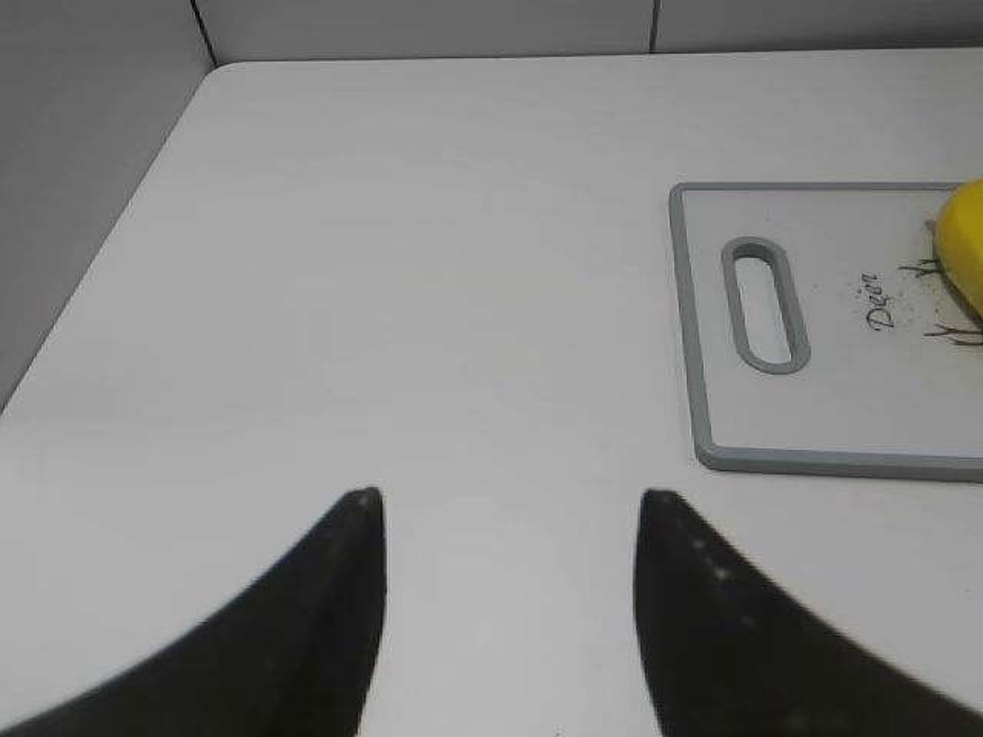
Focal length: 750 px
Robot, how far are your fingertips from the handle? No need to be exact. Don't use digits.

Forty-one centimetres

